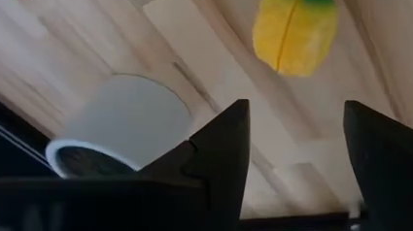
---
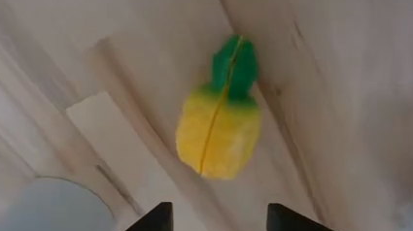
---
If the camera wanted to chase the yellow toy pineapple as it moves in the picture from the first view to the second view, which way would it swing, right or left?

Left

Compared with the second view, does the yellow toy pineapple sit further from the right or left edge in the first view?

Left

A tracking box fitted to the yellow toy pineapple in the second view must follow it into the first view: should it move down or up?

Up

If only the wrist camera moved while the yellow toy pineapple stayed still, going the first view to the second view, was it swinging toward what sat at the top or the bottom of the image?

The top

